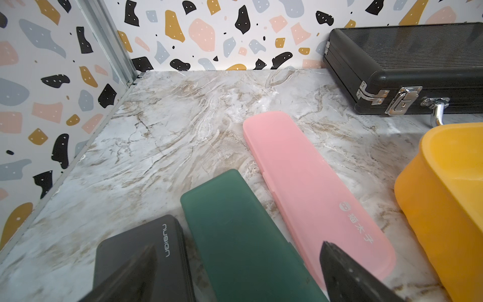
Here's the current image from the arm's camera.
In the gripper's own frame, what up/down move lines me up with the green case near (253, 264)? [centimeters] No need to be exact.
5 centimeters down
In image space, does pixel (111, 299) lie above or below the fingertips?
below
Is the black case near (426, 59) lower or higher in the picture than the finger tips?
higher
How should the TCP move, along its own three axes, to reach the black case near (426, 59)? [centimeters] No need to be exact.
27 centimeters to the right, 10 centimeters up, 22 centimeters forward
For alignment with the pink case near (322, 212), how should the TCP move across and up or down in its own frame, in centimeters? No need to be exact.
9 centimeters to the right, 4 centimeters down
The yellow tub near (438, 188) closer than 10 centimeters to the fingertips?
no
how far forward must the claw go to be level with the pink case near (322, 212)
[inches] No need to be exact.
3 inches
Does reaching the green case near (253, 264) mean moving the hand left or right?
right
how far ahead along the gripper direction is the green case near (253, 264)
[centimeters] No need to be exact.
2 centimeters
